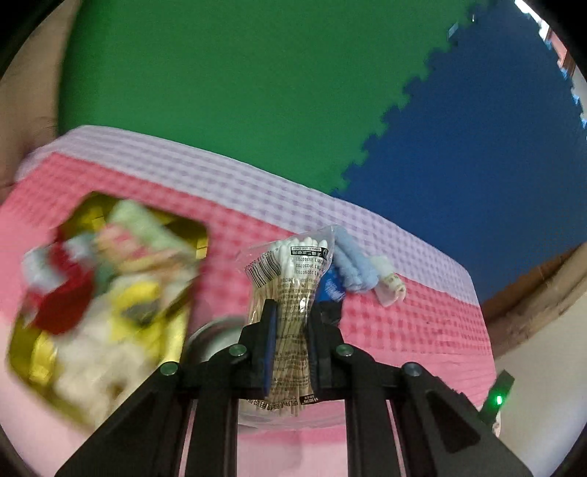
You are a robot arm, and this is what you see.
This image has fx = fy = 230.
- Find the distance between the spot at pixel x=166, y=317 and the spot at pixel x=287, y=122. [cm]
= 36.0
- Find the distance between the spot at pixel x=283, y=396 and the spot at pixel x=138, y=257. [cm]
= 17.5
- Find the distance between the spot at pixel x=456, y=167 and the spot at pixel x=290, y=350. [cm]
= 50.6
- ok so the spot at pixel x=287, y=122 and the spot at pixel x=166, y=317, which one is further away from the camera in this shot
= spot at pixel x=287, y=122
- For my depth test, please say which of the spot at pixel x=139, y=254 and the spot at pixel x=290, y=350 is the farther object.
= spot at pixel x=139, y=254
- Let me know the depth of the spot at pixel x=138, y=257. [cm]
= 17.9
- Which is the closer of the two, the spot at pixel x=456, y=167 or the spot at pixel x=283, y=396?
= spot at pixel x=283, y=396
